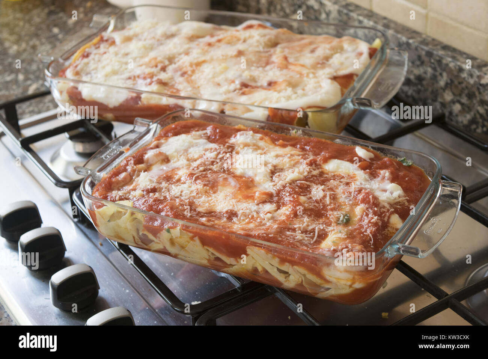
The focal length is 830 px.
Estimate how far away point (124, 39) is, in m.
1.036
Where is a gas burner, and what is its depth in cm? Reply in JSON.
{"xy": [78, 149], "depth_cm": 95.2}
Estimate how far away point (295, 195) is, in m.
0.739
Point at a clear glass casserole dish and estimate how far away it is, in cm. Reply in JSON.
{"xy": [256, 250], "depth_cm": 68.4}
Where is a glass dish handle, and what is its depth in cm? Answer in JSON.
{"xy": [113, 149], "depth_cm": 82.5}
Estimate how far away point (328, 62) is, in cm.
94.9
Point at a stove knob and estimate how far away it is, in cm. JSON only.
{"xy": [73, 287], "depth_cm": 72.8}
